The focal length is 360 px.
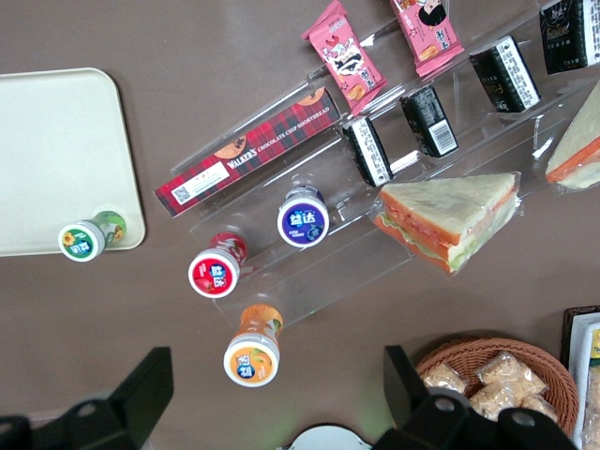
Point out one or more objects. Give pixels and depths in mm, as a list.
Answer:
- orange-capped bottle (254, 352): 357 mm

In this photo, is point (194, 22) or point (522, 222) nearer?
point (194, 22)

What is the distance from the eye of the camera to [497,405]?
1.867 feet

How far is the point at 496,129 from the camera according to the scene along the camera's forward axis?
1.667 ft

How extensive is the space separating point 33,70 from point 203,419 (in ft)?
2.09

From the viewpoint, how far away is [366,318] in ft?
1.97

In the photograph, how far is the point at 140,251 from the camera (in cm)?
57.8

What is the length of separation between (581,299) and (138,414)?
27.18 inches

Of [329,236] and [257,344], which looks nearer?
[257,344]

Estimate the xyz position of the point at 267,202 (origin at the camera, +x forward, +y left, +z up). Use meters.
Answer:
(0.541, 0.055, 0.034)

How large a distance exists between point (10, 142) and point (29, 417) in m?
0.52

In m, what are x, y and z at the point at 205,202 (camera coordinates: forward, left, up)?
(0.546, 0.149, 0.034)

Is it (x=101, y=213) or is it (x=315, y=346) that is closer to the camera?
(x=101, y=213)

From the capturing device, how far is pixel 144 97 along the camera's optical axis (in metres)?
0.51

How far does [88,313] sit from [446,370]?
0.61 m

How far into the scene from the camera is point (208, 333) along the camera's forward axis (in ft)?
2.02

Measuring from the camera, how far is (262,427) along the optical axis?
673 millimetres

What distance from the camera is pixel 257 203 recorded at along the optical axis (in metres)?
0.54
